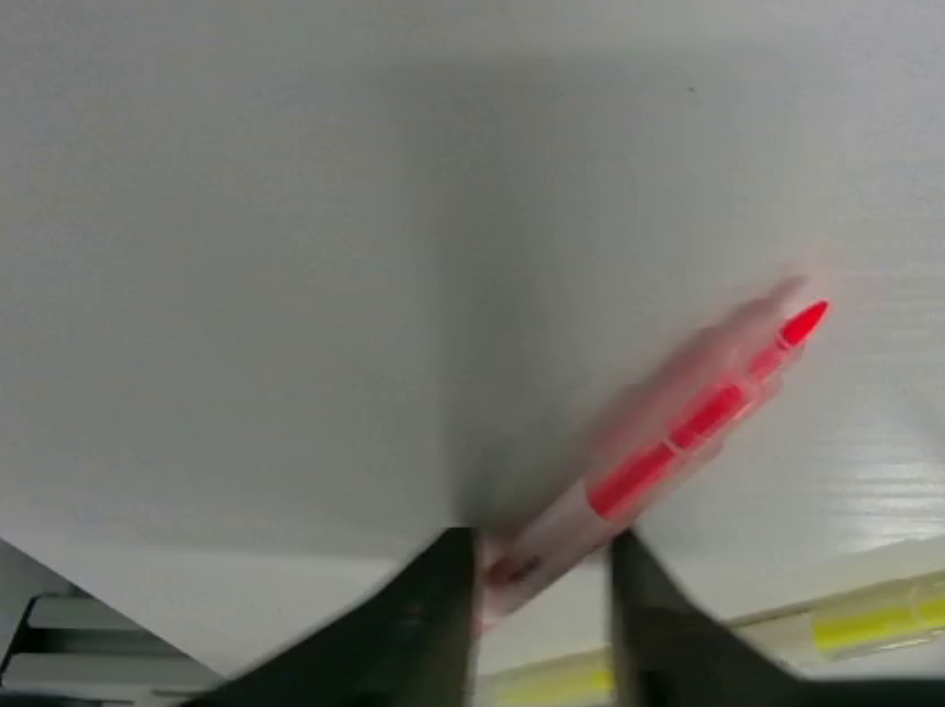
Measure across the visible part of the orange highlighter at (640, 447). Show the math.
True size ≈ 1.2 cm
Opposite edges: (618, 421), (673, 486)
Apparent size = √((673 − 618)² + (486 − 421)²) = 85 px
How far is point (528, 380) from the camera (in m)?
0.113
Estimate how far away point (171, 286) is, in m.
0.104
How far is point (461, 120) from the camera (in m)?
0.079
